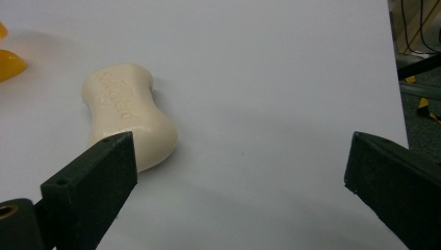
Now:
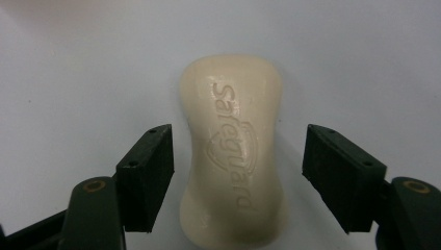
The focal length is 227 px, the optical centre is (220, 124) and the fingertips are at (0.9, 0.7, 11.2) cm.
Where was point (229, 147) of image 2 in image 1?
[111, 94]
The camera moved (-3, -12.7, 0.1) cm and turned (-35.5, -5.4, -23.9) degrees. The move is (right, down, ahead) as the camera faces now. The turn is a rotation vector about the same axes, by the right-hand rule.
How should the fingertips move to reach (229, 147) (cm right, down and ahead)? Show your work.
Match in image 1: (111, 94)
Lens distortion: small
With the camera's turn undone = (111, 94) rotated by (35.5, 5.4, 23.9) degrees = (162, -140)
Parallax in y = -140 − 147 = -287 px
Pixels from centre = -140 − 124 = -264 px
Depth = (focal length × move down − pixels from centre × move ahead) / parallax = (227 × (-12.7) − (-264) × 0.1) / (-287) = (-2882.9 − (-26.4)) / (-287) = -2856.5 / (-287) = 10.0 cm
Right of the camera = (x − centre x) × depth / focal length = (229 − 220) × 10.0 / 227 = 0.4 cm
Down from the camera = (y − centre y) × depth / focal length = (147 − 124) × 10.0 / 227 = 1.0 cm
From the fingertips = (right, down, depth) − fingertips = (0.4, 1.0, 10.0) − (0.9, 0.7, 11.2) = (-0.5, 0.3, -1.2) cm
Between the fingers? yes
